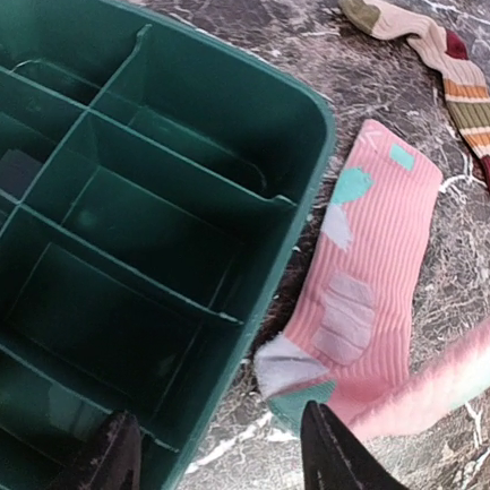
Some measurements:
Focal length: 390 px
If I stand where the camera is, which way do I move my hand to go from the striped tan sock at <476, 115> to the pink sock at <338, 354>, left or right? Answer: Left.
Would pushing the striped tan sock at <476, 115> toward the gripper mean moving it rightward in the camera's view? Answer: No.
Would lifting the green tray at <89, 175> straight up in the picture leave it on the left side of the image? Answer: Yes.
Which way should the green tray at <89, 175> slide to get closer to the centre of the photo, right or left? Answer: Right.
